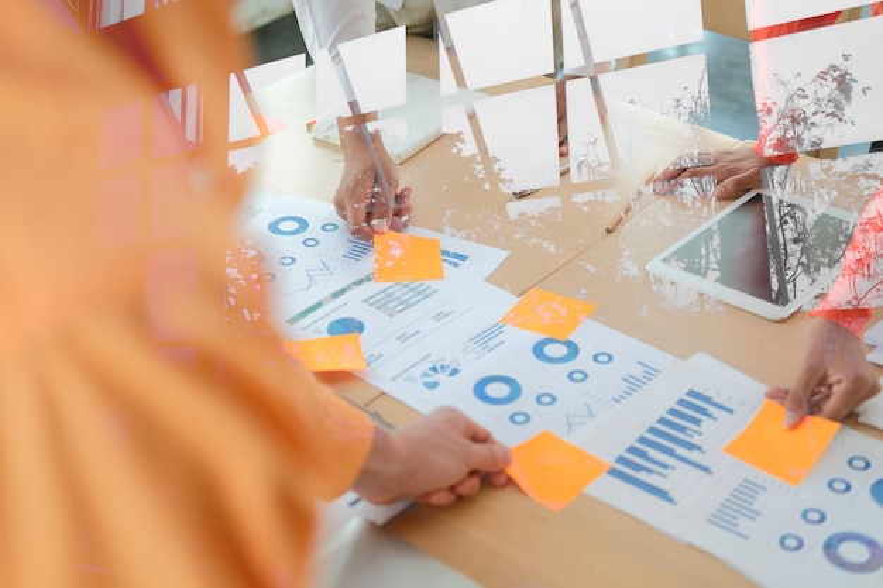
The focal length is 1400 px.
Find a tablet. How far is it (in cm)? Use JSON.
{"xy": [760, 254], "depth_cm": 152.4}
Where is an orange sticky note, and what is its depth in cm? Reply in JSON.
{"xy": [783, 443], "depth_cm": 129.4}
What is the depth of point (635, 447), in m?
1.30
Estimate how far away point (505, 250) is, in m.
1.59
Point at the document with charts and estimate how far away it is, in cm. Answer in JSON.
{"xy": [485, 356], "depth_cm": 142.3}
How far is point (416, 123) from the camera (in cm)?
181.9
